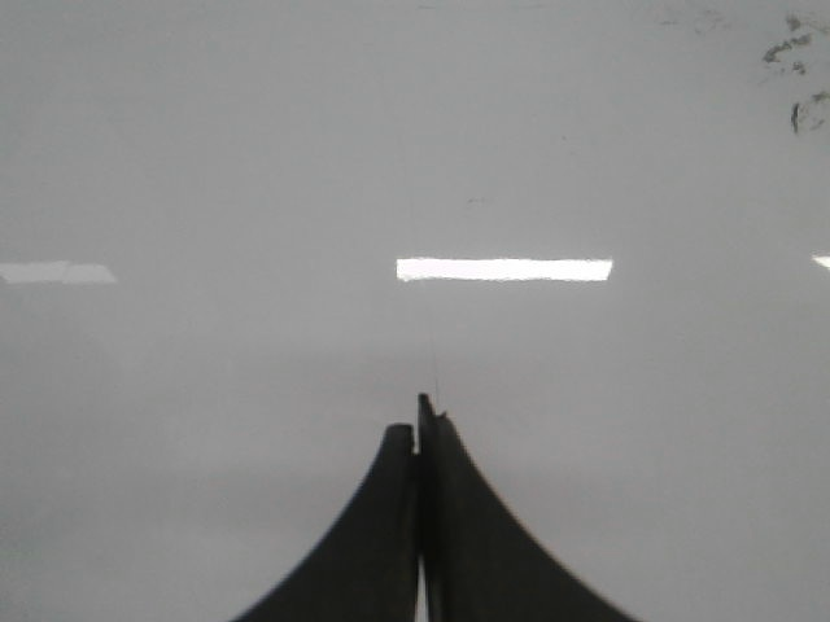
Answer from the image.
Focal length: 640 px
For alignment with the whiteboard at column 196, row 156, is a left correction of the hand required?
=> Yes.
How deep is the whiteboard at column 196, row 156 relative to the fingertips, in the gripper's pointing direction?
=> To be level with the whiteboard at column 196, row 156, the gripper must still advance 232 millimetres.
